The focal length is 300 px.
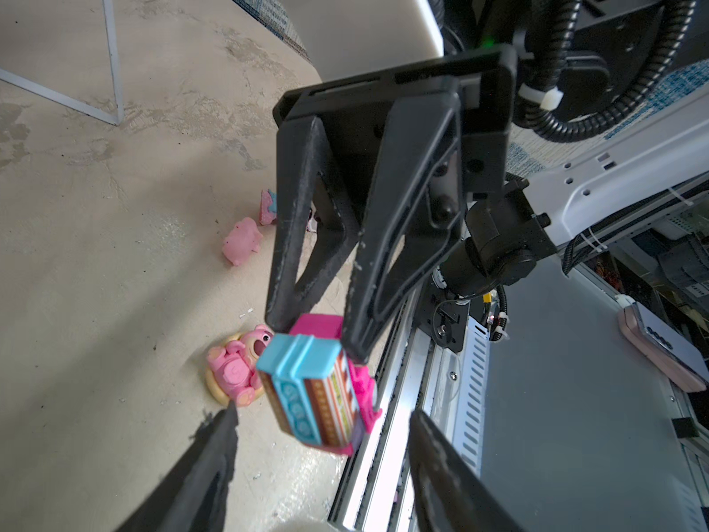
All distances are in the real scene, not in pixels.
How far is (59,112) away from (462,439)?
0.531 m

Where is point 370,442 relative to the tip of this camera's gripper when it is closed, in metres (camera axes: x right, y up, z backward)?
(0.024, -0.107, -0.193)

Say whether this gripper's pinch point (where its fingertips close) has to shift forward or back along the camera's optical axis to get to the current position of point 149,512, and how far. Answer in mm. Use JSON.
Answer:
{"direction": "back", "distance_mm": 39}

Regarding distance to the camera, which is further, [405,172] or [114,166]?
[114,166]

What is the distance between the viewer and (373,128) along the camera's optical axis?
116mm

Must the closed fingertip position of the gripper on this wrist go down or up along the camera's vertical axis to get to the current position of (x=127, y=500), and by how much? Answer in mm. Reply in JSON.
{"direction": "down", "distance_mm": 94}

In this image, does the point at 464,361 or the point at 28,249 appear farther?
the point at 464,361

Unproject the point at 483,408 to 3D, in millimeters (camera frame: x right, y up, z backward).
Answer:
(149, -156, -374)

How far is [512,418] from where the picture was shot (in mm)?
390

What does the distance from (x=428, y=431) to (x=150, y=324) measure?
9.46 inches

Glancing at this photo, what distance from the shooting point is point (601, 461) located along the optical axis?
432 mm

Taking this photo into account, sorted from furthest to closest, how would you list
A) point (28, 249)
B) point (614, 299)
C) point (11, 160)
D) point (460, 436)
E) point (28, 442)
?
1. point (614, 299)
2. point (460, 436)
3. point (11, 160)
4. point (28, 249)
5. point (28, 442)

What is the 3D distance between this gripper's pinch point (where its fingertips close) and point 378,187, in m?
0.074

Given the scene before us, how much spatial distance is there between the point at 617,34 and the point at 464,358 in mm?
319

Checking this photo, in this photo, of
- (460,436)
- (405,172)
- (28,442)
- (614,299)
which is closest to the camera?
(405,172)

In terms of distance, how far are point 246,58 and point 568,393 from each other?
69.8 centimetres

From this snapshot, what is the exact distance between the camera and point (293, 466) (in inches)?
9.53

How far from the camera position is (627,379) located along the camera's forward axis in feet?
1.850

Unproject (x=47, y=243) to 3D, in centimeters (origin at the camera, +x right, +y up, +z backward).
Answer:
(-25.2, 1.7, -21.9)

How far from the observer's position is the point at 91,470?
17.9cm

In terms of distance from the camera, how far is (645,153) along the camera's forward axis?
0.286m

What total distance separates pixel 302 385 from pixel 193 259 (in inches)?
9.52

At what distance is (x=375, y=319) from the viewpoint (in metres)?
0.101

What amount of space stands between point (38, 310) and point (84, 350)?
4.4 cm

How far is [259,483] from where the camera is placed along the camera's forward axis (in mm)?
225

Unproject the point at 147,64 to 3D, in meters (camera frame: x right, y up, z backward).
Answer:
(-0.276, 0.252, -0.362)
